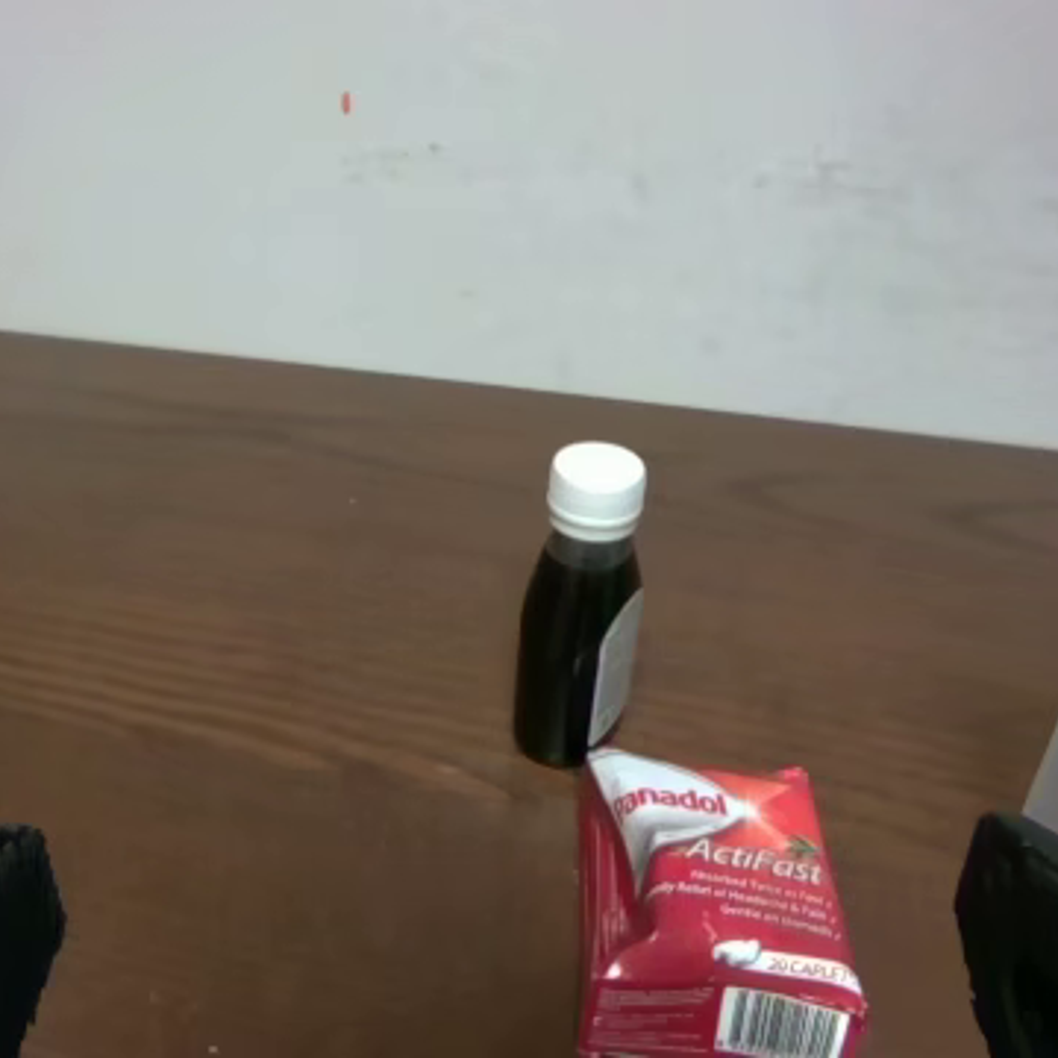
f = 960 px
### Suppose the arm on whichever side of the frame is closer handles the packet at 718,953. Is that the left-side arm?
no

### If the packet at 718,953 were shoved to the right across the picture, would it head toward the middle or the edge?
the edge

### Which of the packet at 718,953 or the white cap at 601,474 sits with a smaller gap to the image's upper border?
the white cap

